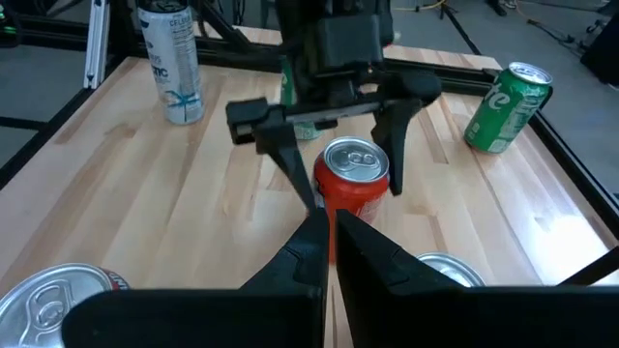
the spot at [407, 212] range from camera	383 millimeters
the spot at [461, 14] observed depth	3598 millimeters
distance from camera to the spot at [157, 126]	444 millimeters
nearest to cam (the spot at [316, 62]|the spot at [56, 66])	The spot at [316, 62]
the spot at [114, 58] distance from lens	543 millimeters
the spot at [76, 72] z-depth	511 millimeters
